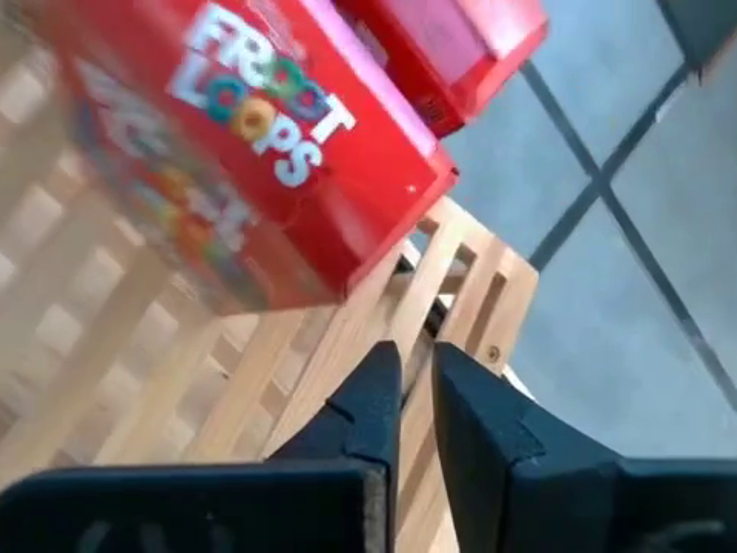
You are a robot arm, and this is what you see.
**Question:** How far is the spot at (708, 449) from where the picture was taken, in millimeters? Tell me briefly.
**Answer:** The spot at (708, 449) sits 2079 millimeters from the camera.

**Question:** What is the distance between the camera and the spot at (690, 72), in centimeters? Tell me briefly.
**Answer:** The depth of the spot at (690, 72) is 222.4 centimeters.

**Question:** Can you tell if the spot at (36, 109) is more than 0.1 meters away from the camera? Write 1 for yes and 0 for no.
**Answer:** 1

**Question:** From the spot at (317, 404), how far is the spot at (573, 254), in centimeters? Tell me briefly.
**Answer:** The distance separating the spot at (317, 404) and the spot at (573, 254) is roughly 174.7 centimeters.

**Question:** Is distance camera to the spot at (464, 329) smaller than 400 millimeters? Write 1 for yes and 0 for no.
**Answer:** 1

